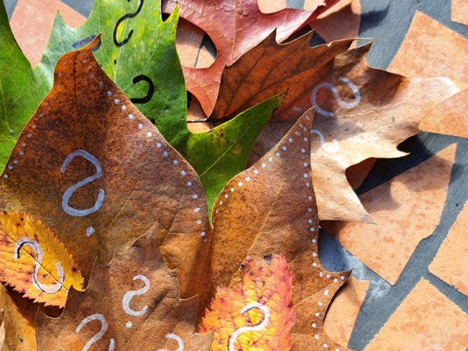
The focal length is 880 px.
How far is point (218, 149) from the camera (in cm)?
33.5
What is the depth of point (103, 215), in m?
0.32
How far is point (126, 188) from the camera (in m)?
0.31
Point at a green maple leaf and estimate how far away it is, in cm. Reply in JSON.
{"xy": [158, 74], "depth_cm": 33.2}
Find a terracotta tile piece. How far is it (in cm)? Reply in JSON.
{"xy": [398, 216], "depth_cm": 35.8}
